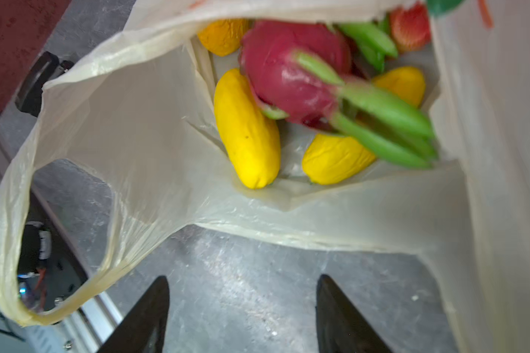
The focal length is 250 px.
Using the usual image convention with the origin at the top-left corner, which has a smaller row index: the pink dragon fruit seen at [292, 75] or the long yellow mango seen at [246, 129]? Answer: the pink dragon fruit
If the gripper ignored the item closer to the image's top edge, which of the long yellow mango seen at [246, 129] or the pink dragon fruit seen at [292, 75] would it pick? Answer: the long yellow mango
